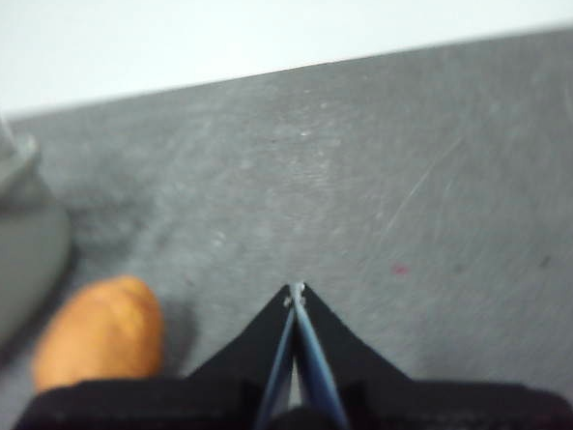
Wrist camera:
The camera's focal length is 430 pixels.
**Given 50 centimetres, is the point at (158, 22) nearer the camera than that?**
No.

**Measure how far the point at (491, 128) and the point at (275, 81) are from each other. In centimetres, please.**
38.2 centimetres.

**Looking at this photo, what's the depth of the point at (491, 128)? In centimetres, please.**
42.8 centimetres.

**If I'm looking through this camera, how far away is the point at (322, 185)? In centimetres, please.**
41.4 centimetres.

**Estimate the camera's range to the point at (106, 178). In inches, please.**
21.2 inches.

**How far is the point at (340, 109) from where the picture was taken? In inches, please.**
21.8 inches.

